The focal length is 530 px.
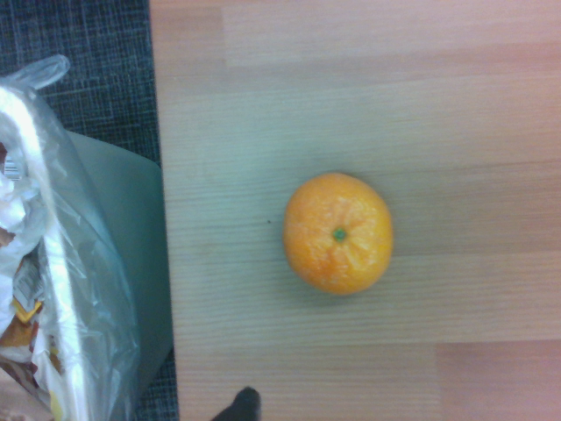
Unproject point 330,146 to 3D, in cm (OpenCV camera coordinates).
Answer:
(2.4, -3.0, 26.5)

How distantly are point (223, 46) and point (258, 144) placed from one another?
52mm

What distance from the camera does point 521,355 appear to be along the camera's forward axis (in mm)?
259

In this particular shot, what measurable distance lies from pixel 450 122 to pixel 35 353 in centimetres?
30.7

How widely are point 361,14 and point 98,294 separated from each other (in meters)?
0.257

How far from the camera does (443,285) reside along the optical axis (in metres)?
0.262

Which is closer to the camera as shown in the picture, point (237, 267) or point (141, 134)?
point (237, 267)

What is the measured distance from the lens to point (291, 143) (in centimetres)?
26.6

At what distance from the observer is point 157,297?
1.757ft

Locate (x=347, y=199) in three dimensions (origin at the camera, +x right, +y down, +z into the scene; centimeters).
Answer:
(2.8, -0.2, 22.4)

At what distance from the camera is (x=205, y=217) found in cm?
26.9

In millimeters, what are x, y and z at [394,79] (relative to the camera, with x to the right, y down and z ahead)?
(55, -62, 263)

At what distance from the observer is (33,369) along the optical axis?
14.48 inches

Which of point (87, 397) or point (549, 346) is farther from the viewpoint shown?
point (87, 397)

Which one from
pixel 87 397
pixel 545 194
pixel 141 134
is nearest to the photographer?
pixel 545 194

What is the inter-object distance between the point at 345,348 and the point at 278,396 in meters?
0.041

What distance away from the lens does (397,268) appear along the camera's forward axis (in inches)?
10.36

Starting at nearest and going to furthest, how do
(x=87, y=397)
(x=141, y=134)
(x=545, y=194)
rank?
(x=545, y=194), (x=87, y=397), (x=141, y=134)

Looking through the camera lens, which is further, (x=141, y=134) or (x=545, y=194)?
(x=141, y=134)

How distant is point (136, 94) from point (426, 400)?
0.698m

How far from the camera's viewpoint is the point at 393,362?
0.864 feet

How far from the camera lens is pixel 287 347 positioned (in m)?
0.266
